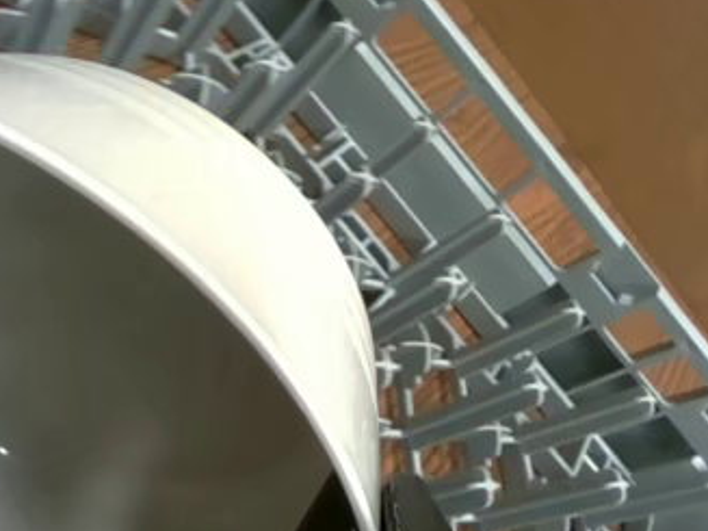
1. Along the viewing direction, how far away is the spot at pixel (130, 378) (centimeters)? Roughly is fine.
14 cm.
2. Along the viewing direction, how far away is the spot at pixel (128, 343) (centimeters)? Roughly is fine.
14 cm.
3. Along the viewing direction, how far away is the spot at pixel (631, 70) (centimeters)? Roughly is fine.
51 cm.
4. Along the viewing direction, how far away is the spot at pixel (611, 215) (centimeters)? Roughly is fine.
56 cm.
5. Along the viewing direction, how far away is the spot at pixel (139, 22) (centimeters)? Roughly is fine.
27 cm.
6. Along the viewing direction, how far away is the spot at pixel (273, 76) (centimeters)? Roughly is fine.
33 cm.
